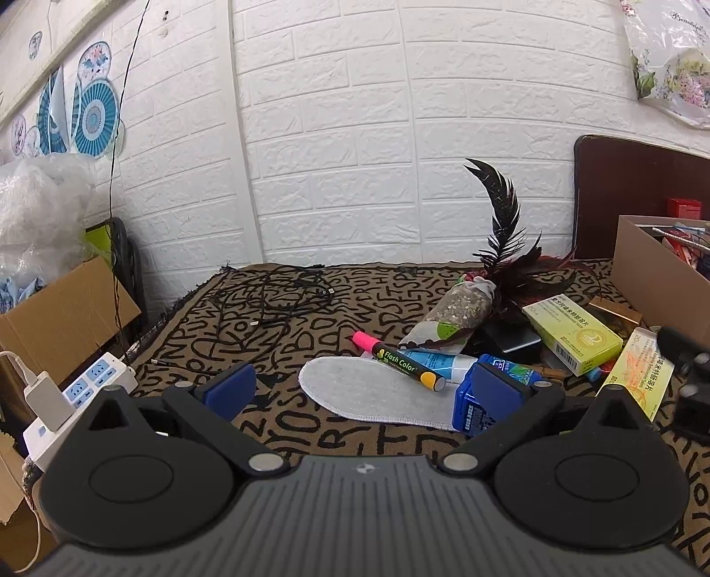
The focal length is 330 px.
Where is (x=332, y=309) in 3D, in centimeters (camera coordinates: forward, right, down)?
(40.0, -2.9, 1.7)

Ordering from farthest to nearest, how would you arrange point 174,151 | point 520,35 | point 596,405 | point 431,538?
point 174,151
point 520,35
point 596,405
point 431,538

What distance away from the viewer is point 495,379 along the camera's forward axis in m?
0.112

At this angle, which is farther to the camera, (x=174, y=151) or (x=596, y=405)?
(x=174, y=151)

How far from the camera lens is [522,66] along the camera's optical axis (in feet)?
1.379

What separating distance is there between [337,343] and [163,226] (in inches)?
23.01

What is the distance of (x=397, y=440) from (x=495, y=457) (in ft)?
0.556

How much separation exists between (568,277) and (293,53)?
590 millimetres

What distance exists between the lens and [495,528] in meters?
0.040

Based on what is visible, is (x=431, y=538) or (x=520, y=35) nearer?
(x=431, y=538)

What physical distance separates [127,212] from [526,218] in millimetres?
900

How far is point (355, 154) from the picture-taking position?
54.8 centimetres

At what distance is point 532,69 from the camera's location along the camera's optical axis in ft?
1.376

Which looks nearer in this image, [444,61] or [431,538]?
[431,538]

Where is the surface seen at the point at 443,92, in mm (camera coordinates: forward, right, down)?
(473, 147, -345)

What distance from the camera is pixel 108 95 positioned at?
1.718 ft

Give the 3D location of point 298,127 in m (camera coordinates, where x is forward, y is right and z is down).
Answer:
(0.538, -0.105, -0.303)

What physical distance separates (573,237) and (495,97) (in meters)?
0.301

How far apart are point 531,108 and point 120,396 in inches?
25.31

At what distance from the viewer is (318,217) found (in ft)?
2.004

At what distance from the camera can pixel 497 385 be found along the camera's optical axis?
11.0 centimetres

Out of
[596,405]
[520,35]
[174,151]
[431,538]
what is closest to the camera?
[431,538]

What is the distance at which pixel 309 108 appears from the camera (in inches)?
20.49
